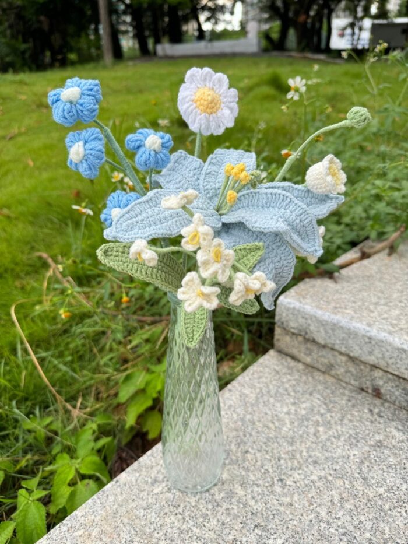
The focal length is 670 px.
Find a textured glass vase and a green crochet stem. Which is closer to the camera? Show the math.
Textured glass vase: pixel (191, 411), depth ≈ 74.3 cm
Green crochet stem: pixel (306, 143), depth ≈ 62.9 cm
Comparison: 62.9 < 74.3
Closer to the camera: green crochet stem
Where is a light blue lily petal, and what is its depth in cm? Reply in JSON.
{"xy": [156, 218], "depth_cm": 61.3}
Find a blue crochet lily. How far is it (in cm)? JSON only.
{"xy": [242, 221], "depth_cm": 62.5}
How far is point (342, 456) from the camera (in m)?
0.844
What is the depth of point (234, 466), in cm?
83.3
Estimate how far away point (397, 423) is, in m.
0.900
